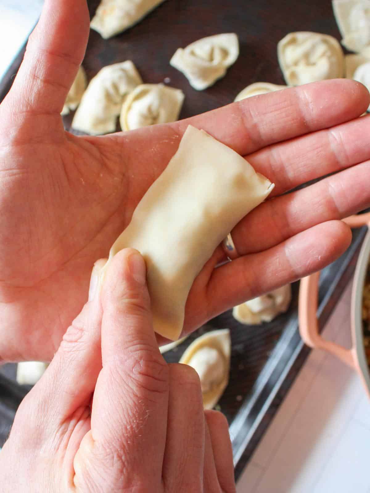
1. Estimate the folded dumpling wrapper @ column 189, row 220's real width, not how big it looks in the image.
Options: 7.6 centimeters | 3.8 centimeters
3.8 centimeters
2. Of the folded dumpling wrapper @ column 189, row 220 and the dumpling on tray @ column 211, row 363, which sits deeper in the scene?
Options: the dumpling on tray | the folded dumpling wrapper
the dumpling on tray
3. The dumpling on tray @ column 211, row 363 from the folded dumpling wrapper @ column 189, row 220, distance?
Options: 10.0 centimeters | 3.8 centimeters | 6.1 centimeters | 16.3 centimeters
10.0 centimeters
